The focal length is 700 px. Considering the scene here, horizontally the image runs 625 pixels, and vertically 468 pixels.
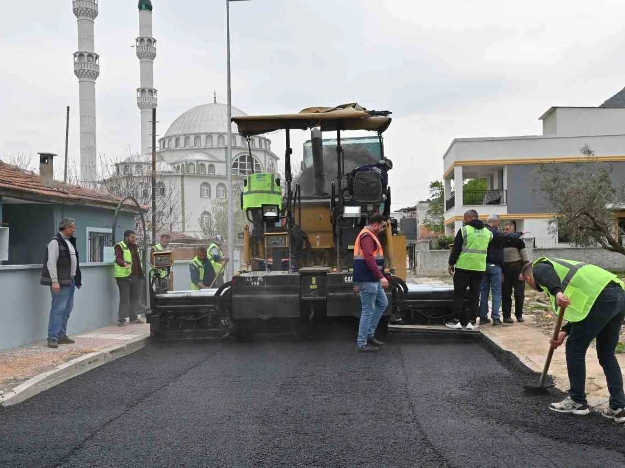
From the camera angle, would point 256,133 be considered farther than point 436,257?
No

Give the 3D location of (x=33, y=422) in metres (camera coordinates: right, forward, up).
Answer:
(-2.22, 5.58, -1.50)

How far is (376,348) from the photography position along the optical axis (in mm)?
8528

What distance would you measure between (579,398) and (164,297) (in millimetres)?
5920

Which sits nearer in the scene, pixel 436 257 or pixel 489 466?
pixel 489 466

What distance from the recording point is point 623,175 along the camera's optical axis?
33.7 meters

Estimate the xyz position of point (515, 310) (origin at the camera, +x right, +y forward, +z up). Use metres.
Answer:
(3.13, 10.84, -1.18)

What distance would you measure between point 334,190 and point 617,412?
533 centimetres

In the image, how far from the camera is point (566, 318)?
17.6ft

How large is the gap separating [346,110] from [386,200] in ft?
4.76

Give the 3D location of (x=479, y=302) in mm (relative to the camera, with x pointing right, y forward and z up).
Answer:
(2516, 10570, -1026)

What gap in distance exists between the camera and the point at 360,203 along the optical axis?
30.8ft

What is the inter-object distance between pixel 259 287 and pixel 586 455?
16.9 ft

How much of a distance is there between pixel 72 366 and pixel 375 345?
11.6 ft

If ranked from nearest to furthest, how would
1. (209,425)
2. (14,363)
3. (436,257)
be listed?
1. (209,425)
2. (14,363)
3. (436,257)

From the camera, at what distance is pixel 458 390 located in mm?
6340

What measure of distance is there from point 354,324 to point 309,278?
1.60 m

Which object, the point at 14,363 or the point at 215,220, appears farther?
the point at 215,220

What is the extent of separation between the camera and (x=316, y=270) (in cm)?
902

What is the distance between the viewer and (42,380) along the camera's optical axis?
273 inches

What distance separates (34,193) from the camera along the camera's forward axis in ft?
46.5

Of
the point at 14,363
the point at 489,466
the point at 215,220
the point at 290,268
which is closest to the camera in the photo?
the point at 489,466

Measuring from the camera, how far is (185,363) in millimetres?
8054
